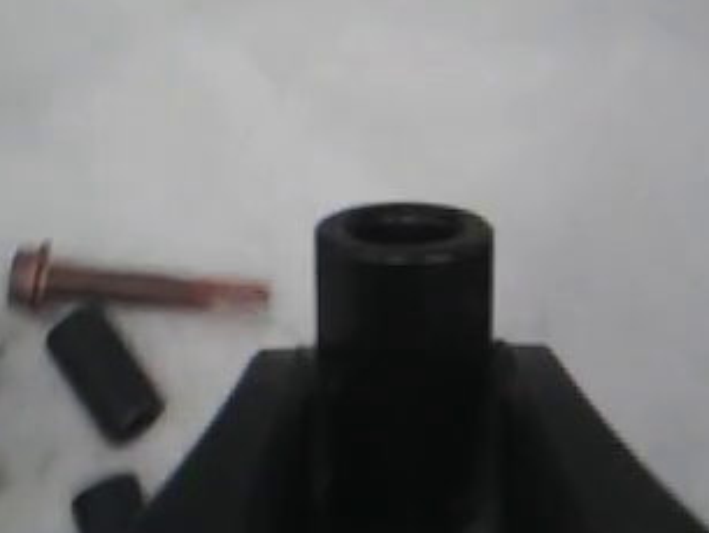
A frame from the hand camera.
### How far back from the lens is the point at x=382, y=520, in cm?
11.0 centimetres.

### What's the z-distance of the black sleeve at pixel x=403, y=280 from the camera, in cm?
10.4 centimetres.

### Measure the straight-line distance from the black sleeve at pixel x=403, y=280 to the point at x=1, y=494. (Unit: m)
0.263 metres.

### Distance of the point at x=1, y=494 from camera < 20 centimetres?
No.

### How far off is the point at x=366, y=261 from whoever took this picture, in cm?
10.5 centimetres.

